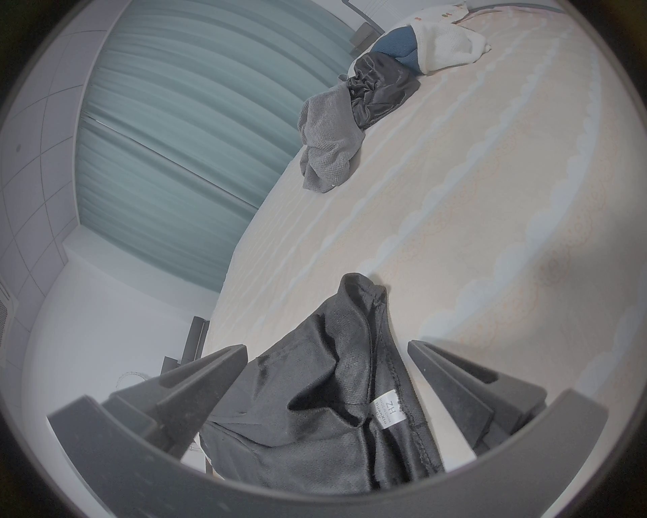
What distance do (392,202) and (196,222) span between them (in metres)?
1.987

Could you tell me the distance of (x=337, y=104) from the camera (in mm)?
258

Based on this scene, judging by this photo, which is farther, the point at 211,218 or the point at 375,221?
the point at 211,218

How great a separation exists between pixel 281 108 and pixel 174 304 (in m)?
2.556

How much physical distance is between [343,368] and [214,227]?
6.397ft

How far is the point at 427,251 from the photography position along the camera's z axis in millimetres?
113

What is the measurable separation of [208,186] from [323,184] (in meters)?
1.555

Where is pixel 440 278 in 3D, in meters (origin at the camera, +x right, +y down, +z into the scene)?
(0.075, 0.012, 0.098)

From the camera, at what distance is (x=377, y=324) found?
11.7 centimetres

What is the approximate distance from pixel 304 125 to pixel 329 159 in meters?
0.130

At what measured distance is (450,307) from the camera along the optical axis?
0.087 meters

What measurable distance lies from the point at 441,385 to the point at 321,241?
208mm

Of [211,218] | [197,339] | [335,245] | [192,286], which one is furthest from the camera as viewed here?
[192,286]

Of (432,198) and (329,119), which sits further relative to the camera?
(329,119)

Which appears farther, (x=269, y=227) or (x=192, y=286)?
(x=192, y=286)

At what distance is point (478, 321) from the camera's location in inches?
2.79

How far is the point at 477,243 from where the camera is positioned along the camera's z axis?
8.5 cm

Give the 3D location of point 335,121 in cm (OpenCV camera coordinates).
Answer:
(2.2, -24.0, 25.5)

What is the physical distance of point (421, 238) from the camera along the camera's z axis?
121mm

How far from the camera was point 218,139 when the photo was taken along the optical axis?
108.7 centimetres

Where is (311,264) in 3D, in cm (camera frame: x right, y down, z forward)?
(-1.5, 0.7, 23.5)

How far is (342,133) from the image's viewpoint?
0.847 ft

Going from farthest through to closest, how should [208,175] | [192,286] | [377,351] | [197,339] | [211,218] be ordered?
[192,286] → [197,339] → [211,218] → [208,175] → [377,351]
